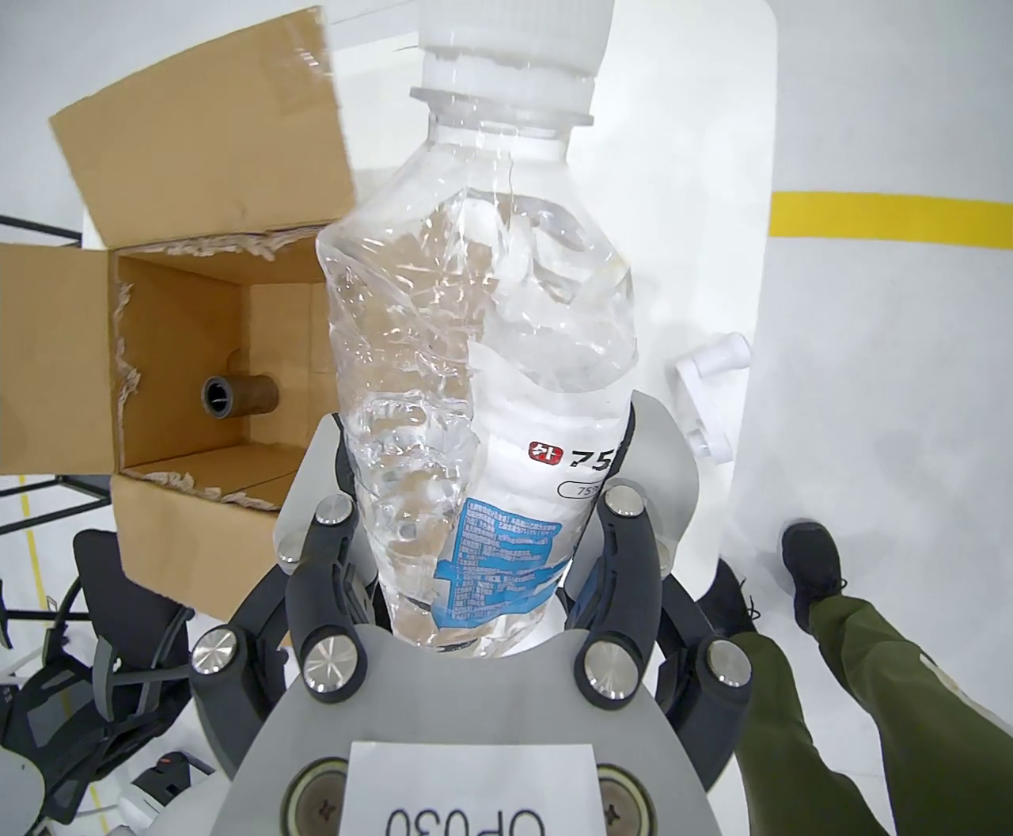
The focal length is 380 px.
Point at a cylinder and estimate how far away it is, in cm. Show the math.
Pixel: (239, 393)
Edge pixels: (239, 374), (241, 416)
Span in the image = √((241 − 239)² + (416 − 374)²) = 42 px
True span ≈ 4.9 cm
Depth = focal length × true span ÷ span in the image = 380 × 4.9 ÷ 42 = 44.3 cm
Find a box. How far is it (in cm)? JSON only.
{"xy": [182, 150], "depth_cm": 26.6}
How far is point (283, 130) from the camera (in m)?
0.237
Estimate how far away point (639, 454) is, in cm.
9.4
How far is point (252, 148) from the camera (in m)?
0.250
